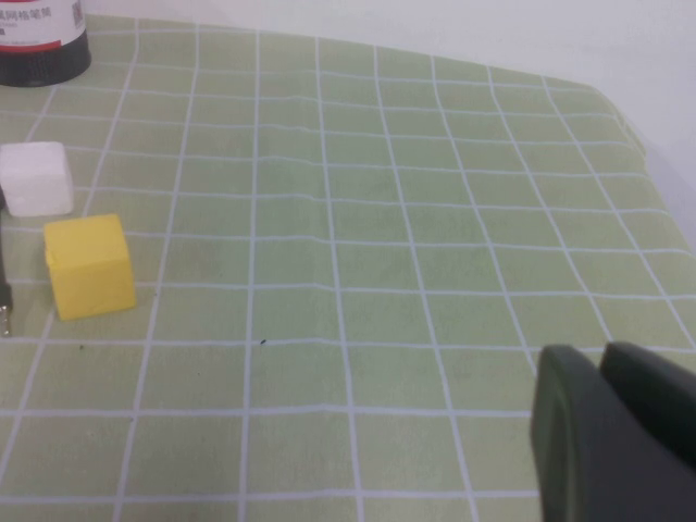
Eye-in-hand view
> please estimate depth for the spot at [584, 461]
~3.2 inches
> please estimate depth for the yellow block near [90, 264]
~12.2 inches
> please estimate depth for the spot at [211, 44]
~22.2 inches
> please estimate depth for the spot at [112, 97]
~19.1 inches
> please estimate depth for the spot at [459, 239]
~16.3 inches
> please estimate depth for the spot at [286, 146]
~18.5 inches
